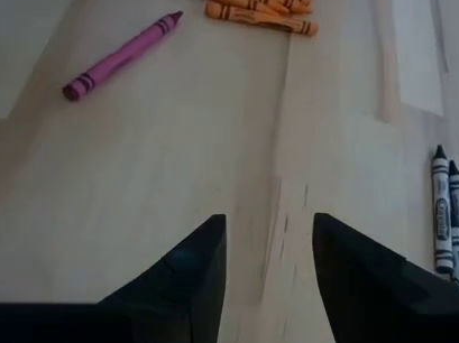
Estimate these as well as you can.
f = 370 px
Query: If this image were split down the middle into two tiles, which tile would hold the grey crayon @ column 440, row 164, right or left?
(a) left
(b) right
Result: (b)
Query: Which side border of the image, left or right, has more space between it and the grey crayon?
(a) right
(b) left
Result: (b)
